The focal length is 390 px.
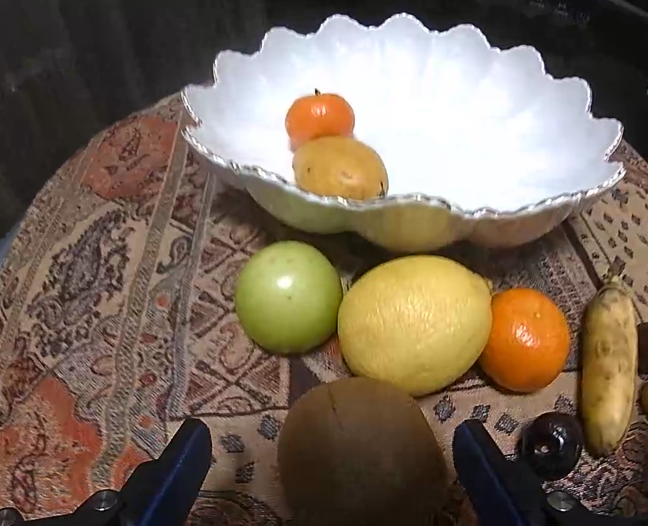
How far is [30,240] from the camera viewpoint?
24.8 cm

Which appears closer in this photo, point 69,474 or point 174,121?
point 69,474

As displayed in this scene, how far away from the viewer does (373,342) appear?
131mm

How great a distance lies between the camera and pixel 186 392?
161mm

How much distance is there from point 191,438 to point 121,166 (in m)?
0.282

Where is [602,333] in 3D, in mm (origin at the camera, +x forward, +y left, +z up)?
(146, -133, -28)

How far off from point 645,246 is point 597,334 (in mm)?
126

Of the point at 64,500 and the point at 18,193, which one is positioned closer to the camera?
the point at 64,500

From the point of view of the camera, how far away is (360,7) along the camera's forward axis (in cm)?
44.6

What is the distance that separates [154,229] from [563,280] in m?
0.256

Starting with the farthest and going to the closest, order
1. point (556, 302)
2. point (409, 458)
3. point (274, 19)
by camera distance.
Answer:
point (274, 19)
point (556, 302)
point (409, 458)

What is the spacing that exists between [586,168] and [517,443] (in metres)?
0.167

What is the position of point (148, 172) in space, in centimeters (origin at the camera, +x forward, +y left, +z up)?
(28.3, 14.1, 7.7)

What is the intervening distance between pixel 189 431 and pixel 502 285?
171 mm

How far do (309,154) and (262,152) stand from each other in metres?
0.052

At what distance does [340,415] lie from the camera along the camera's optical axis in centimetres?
10.9

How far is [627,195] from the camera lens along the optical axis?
9.36 inches

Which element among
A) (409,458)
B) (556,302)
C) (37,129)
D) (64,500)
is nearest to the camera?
(409,458)

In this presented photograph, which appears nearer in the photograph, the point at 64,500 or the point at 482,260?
the point at 64,500

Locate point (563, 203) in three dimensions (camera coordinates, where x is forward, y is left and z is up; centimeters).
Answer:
(13.1, -9.5, 2.7)

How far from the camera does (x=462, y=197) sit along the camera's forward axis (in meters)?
0.229

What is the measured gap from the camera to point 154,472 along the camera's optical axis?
0.246ft

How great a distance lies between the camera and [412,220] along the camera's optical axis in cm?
14.3
